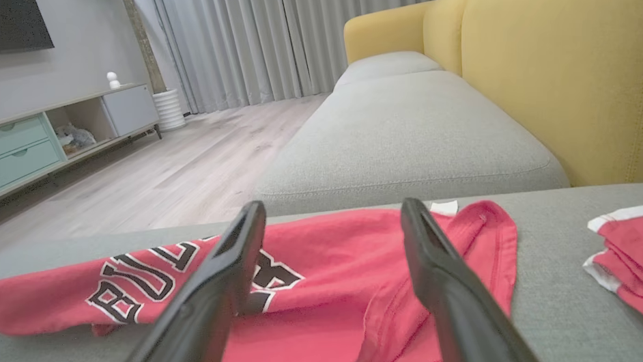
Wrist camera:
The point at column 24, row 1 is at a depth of 85.1 in.
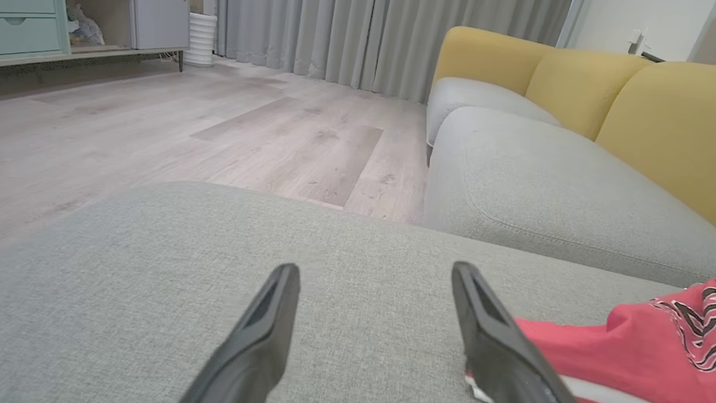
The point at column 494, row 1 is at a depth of 125.7 in.
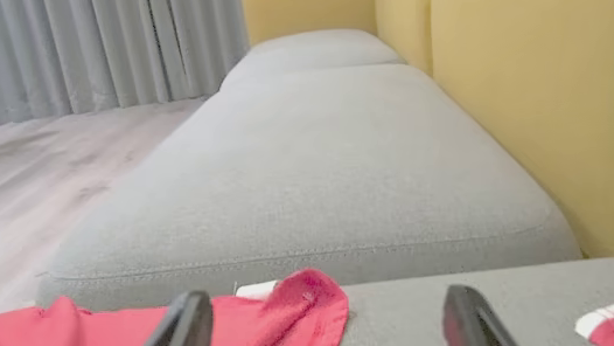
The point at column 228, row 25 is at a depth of 139.5 in.
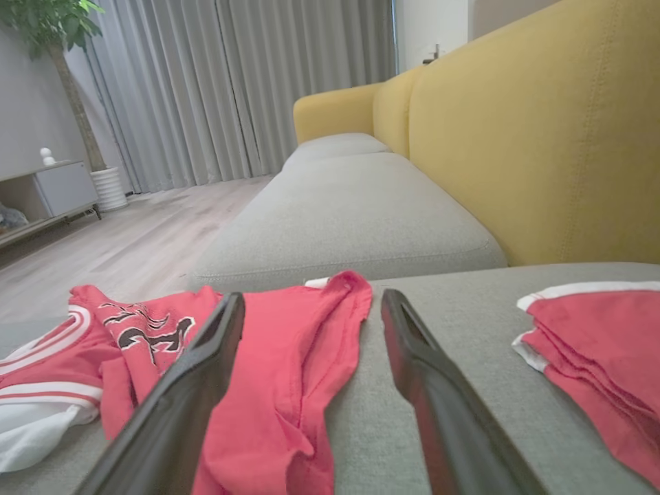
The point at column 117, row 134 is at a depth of 135.2 in.
